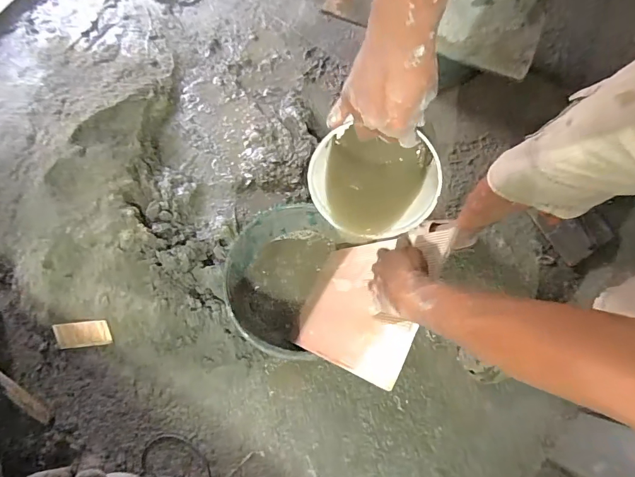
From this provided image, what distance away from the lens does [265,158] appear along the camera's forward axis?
116.0 centimetres

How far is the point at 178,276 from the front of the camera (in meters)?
1.025

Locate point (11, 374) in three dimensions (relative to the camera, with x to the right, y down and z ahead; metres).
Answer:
(-0.875, 0.388, 1.047)

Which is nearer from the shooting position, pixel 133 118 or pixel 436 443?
pixel 436 443

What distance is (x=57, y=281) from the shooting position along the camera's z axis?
3.394 feet

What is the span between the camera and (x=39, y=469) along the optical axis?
99.8cm

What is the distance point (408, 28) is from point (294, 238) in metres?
0.649

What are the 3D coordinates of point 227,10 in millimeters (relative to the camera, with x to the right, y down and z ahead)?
(-314, -793, 1363)

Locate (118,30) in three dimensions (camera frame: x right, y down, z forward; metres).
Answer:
(-0.689, -0.717, 1.337)

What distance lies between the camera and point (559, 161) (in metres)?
0.619

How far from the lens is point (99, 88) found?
123.5 centimetres

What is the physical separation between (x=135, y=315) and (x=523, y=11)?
3.996ft

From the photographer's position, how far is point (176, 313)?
3.272ft

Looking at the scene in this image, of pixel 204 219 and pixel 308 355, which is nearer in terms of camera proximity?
pixel 308 355

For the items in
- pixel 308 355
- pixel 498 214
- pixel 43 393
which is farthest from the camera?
pixel 43 393

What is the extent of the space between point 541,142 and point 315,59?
2.831 feet

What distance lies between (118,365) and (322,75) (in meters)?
1.095

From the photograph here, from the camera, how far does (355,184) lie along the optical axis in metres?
0.534

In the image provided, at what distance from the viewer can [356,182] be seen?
0.535m

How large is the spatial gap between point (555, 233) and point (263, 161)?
88.6cm

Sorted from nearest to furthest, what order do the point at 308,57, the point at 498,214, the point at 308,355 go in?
the point at 308,355, the point at 498,214, the point at 308,57

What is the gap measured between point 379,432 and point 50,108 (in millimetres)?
1421

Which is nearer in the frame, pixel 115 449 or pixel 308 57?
pixel 115 449
